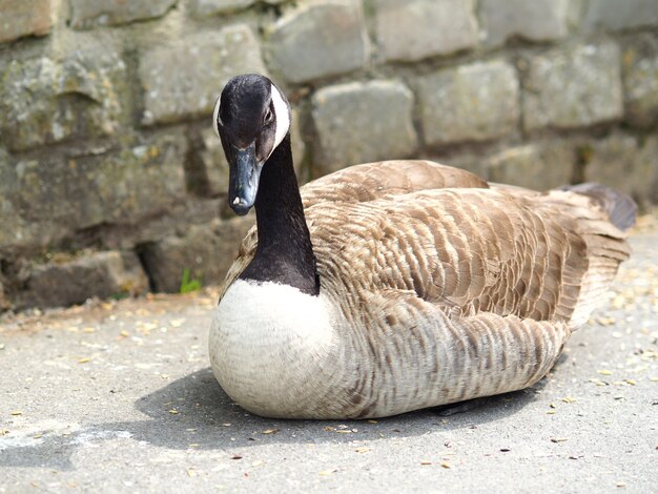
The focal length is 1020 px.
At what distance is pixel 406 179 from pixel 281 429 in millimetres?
1310

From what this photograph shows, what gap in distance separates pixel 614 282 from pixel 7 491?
11.9 ft

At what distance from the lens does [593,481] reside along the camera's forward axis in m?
3.42

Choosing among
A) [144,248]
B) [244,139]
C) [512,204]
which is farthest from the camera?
[144,248]

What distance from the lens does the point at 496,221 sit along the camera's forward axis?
13.9 ft

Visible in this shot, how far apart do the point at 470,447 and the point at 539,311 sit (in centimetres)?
80

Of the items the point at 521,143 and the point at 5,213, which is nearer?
the point at 5,213

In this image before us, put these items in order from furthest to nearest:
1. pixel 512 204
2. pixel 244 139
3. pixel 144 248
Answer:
pixel 144 248
pixel 512 204
pixel 244 139

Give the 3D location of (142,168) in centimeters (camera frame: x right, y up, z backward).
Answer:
(-96, 40, -527)

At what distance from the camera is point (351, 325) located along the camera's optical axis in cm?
380

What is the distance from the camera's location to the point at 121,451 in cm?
359

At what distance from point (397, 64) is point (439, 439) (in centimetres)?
269

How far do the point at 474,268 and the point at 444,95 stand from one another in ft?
6.99

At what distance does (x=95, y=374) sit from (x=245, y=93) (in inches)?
60.9

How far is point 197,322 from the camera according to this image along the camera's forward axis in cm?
516

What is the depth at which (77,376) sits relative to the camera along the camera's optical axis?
438cm

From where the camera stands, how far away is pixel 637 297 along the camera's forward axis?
5.44m

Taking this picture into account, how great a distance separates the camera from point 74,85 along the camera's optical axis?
5.00 meters

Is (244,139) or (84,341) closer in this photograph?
(244,139)

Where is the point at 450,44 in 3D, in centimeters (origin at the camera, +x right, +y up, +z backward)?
(70, 117, -589)

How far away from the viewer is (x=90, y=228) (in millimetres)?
5270

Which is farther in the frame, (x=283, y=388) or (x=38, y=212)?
(x=38, y=212)

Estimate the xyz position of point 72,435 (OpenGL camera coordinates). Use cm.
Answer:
(-94, -69, -374)
